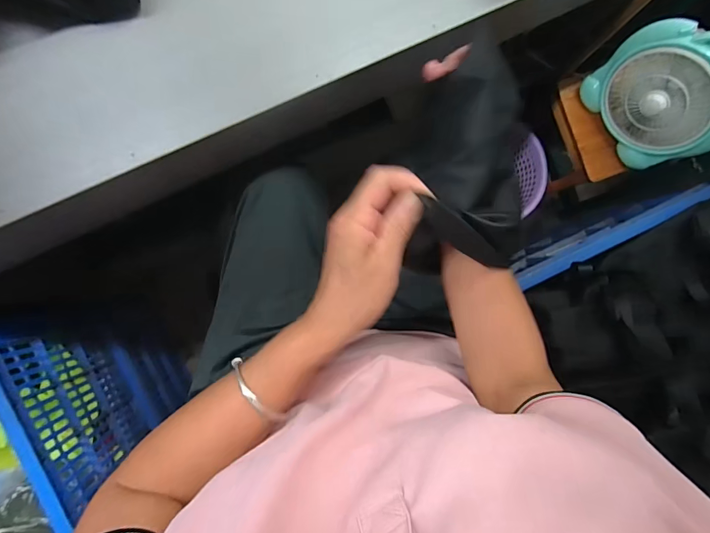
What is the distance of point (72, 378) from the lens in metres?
0.677

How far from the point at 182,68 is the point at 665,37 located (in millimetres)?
734

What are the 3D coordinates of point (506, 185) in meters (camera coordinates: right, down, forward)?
(0.138, -0.074, 0.349)

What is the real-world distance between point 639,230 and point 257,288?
0.699 m

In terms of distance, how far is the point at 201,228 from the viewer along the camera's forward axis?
1037 millimetres

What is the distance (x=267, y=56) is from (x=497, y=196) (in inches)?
11.93

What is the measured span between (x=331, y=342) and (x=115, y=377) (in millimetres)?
676

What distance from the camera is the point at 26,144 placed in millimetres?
395

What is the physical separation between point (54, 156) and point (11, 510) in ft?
1.828

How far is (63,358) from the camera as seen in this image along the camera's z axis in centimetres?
67.6

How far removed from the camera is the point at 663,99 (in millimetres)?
640

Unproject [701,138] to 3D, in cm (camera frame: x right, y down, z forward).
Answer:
(60.3, -22.4, 65.1)

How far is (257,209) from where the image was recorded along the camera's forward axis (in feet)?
1.721

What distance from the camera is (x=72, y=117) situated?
394 millimetres

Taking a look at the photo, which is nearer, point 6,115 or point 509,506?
point 509,506

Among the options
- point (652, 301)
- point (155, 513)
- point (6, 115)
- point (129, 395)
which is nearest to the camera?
point (155, 513)

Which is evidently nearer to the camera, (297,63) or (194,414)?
(194,414)

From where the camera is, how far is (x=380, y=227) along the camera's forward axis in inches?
11.66

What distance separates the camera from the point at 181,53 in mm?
427

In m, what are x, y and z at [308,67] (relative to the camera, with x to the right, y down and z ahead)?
(-0.052, -0.224, 0.437)

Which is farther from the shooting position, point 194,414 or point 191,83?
point 191,83

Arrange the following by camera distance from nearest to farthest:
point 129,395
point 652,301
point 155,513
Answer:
point 155,513
point 652,301
point 129,395

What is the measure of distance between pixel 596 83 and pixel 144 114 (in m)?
0.794
